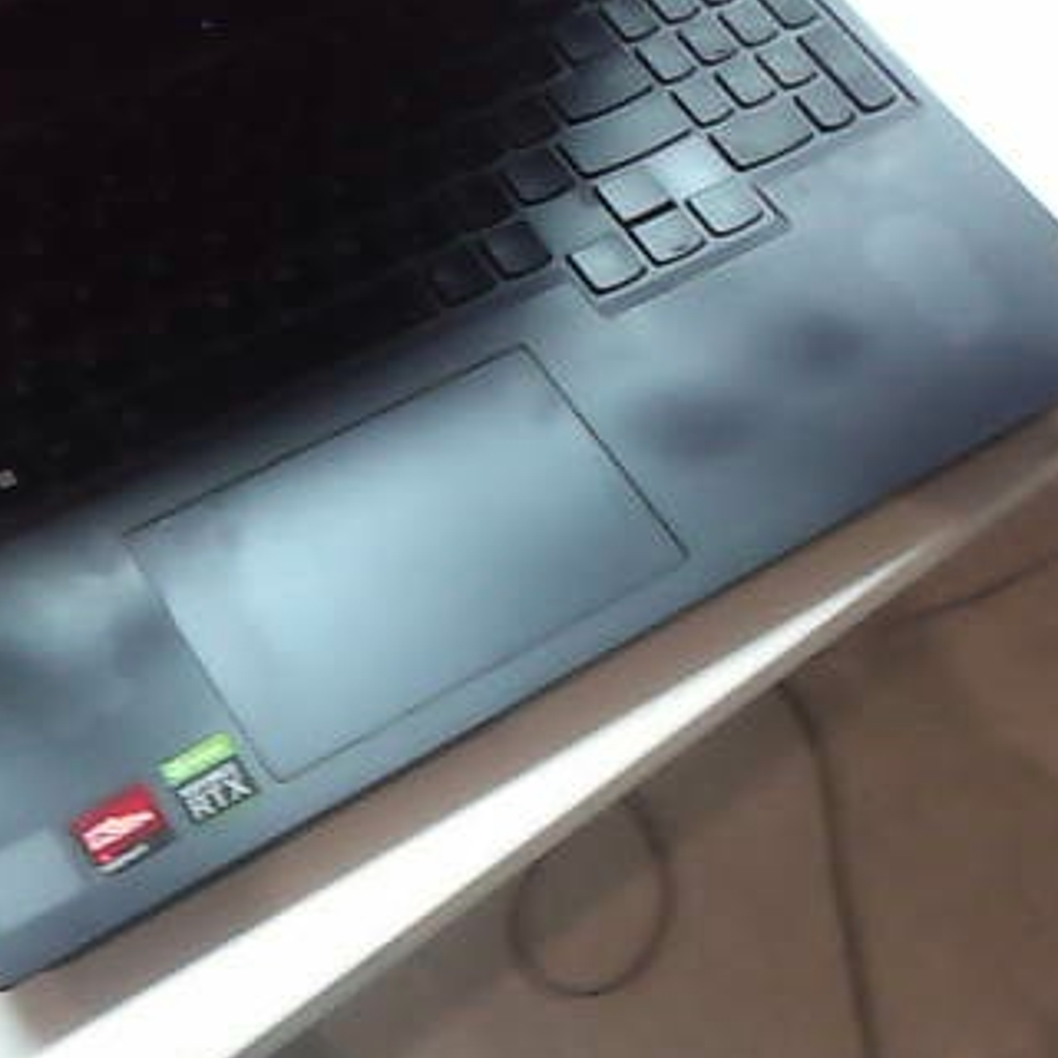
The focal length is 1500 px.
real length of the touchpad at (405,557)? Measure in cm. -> 11.9 cm or so.
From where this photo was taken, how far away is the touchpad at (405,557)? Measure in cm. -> Roughly 37.1 cm from the viewpoint.
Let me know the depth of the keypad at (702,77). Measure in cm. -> About 44.8 cm.
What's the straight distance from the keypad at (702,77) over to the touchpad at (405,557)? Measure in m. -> Straight line: 0.190 m.
